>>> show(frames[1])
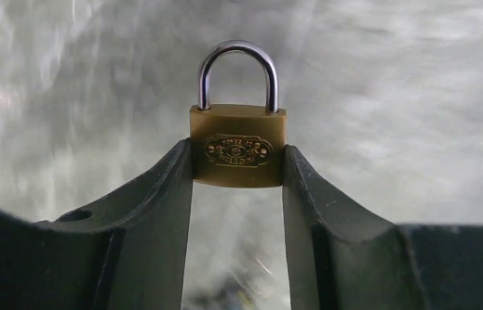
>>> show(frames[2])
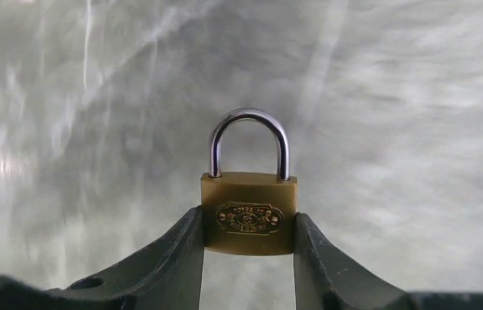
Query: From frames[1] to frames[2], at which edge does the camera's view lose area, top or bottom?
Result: bottom
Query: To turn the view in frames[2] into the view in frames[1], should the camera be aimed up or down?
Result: down
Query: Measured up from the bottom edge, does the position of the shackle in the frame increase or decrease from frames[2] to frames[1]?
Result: increase
